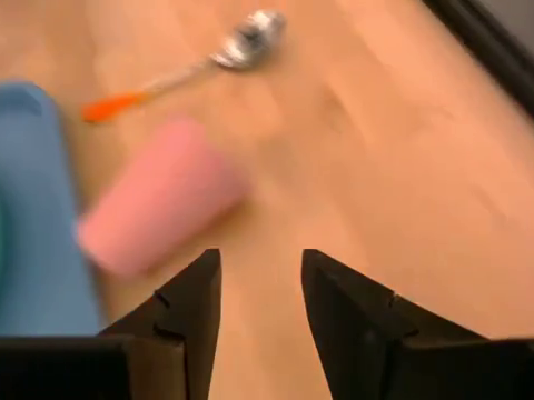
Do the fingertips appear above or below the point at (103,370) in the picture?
above

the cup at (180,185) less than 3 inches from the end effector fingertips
nope

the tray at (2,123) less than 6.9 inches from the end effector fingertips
nope

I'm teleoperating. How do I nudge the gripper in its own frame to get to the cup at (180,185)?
left: 1.6 inches, down: 0.9 inches, forward: 5.7 inches

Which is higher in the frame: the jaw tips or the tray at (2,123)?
the tray at (2,123)

